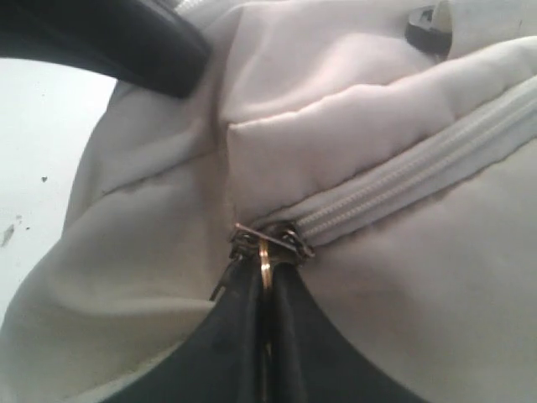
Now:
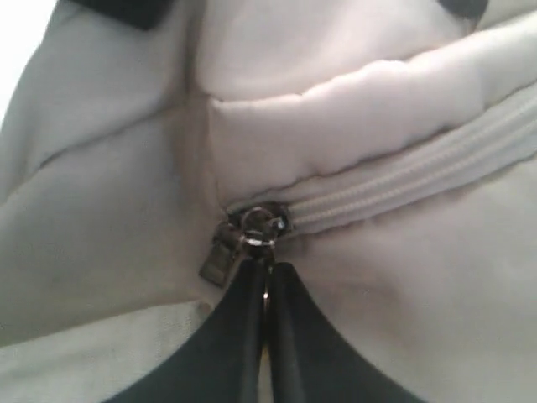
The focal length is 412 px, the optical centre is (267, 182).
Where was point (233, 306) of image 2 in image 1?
on the gripper
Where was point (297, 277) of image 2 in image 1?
on the gripper
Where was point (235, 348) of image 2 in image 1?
on the gripper
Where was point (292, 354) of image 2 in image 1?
on the gripper
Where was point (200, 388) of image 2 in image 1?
on the gripper
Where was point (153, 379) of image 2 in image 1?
on the gripper
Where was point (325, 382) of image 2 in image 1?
on the gripper
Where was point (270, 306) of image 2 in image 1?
on the gripper
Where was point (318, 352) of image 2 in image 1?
on the gripper
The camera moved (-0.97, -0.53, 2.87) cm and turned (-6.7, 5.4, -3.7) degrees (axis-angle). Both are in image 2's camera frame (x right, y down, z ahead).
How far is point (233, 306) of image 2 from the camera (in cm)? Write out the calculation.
Same point in image 1: it moves with the camera, so can't triangulate
Depth by eye ≈ 8.9 cm
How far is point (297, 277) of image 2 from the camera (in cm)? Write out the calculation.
Same point in image 1: it moves with the camera, so can't triangulate
Depth by eye ≈ 10.6 cm
